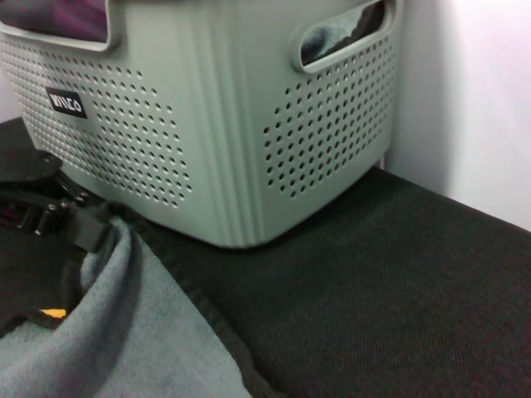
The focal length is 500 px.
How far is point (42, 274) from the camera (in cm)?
36.8
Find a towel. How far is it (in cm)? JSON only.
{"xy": [124, 332], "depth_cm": 29.9}
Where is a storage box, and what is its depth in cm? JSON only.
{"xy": [232, 123], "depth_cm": 30.3}
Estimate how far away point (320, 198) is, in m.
0.392
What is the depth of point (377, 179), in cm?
45.2
